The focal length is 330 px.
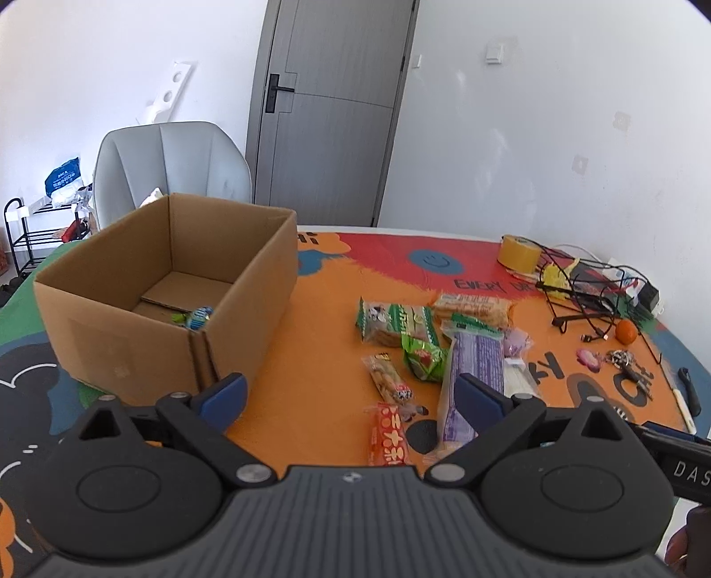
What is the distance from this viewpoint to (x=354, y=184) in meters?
1.994

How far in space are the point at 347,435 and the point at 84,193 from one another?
1784 mm

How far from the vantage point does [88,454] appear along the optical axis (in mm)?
51

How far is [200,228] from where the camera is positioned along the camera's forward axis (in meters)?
0.331

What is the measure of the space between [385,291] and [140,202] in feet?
2.318

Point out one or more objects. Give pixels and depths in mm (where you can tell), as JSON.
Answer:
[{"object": "open cardboard box", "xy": [133, 320], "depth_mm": 146}, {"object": "grey chair", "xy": [173, 174], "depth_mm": 790}, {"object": "orange-red pack", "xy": [389, 438], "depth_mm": 205}, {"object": "long purple pack", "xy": [473, 369]}]

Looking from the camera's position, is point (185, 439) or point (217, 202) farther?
point (217, 202)

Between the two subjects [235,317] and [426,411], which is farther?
[426,411]

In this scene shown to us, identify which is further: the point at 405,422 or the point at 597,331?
the point at 597,331

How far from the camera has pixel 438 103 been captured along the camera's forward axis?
139.1cm

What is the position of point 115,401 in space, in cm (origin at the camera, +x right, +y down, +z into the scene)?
(-7.2, 3.2, 7.9)

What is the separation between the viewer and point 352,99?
5.526 feet

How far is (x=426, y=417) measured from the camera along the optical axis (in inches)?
9.90

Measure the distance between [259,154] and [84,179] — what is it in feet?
3.673

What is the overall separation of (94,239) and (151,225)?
0.088m

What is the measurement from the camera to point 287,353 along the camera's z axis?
0.292m

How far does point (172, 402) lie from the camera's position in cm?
8.5

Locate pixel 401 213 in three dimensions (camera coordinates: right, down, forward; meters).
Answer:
(0.290, -0.484, 1.835)
